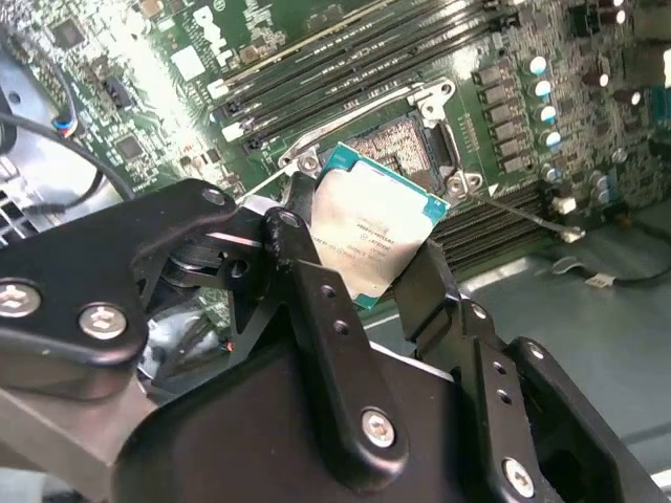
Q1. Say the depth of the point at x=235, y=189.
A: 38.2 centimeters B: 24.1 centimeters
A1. B

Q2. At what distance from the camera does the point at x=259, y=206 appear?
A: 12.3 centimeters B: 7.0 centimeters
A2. A

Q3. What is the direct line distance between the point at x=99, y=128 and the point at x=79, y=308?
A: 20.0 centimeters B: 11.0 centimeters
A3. A

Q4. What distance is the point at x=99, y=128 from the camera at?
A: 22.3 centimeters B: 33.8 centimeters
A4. A

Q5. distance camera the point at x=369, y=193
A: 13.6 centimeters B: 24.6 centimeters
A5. A

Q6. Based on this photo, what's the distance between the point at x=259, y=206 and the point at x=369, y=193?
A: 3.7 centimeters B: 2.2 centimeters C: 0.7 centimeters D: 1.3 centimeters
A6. A

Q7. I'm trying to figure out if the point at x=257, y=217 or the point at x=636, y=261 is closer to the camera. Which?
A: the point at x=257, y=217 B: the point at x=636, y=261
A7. A

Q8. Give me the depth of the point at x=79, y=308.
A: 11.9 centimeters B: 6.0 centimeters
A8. B

